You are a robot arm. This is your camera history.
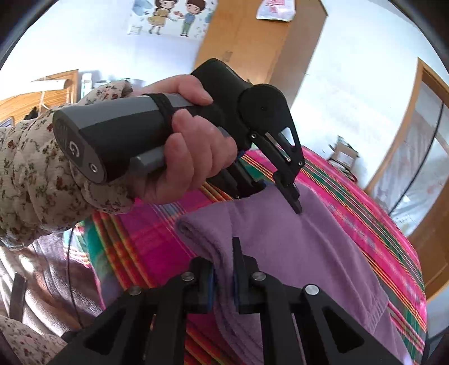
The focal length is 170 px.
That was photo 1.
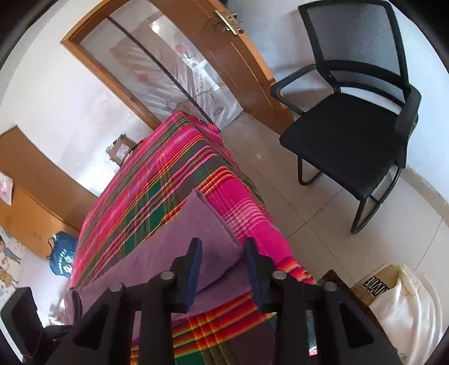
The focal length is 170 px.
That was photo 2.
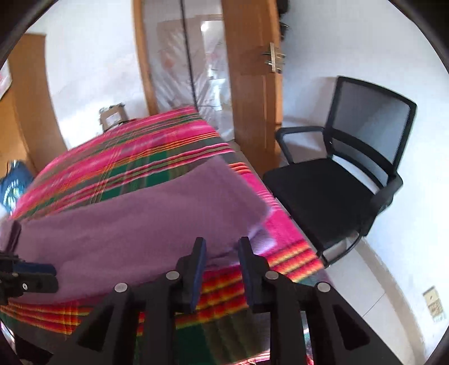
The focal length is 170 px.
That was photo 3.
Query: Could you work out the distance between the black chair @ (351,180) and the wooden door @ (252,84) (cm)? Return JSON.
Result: {"estimate_cm": 88.1}
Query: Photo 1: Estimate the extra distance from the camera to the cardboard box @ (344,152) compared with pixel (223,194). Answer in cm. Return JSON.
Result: {"estimate_cm": 82.6}
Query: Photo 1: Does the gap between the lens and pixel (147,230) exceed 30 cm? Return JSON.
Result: {"estimate": false}
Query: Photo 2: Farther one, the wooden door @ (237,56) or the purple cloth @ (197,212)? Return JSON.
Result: {"estimate": "wooden door"}
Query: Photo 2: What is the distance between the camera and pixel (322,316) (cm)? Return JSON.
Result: {"estimate_cm": 5.3}
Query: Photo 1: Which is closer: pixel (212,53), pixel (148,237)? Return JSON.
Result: {"estimate": "pixel (148,237)"}
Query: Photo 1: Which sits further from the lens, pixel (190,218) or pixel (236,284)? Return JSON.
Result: {"estimate": "pixel (190,218)"}
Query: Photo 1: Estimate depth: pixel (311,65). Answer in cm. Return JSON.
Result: {"estimate_cm": 104.9}
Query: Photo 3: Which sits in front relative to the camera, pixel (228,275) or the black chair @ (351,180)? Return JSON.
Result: {"estimate": "pixel (228,275)"}
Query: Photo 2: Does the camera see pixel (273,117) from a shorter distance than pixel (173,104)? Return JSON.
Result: {"estimate": true}
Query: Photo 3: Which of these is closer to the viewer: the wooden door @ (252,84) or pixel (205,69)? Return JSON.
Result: {"estimate": "wooden door @ (252,84)"}
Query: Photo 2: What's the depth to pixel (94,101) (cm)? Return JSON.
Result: {"estimate_cm": 99.1}
